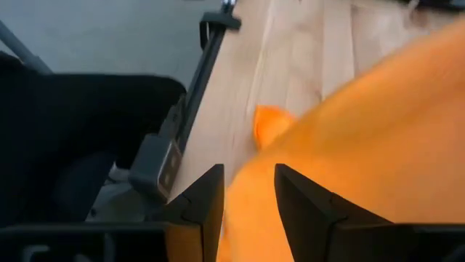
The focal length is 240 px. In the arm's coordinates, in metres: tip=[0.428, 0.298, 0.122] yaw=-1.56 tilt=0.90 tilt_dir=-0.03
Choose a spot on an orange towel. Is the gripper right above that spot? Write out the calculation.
Orange towel: at (375, 145)
Spot straight below the gripper: (235, 224)
Gap right in the picture ≈ 0.154 m
Gap up in the picture ≈ 0.081 m
Picture right, in the arm's axes = (cos(yaw), sin(yaw)) = (cos(-1.56), sin(-1.56)) = (0.011, -1.000)
Picture up, in the arm's axes = (-sin(yaw), cos(yaw)) = (1.000, 0.011)
Move = gap right × picture right + gap up × picture up = 0.154 × (0.011, -1.000) + 0.081 × (1.000, 0.011) = (0.083, -0.153) m
New position = tip + move = (0.428, 0.298) + (0.083, -0.153) = (0.511, 0.145) m
Distance to move = √(0.083² + (-0.153)²) = 0.174 m
Lined up (within 0.02 m)? 0.174 ≥ 0.02, so no
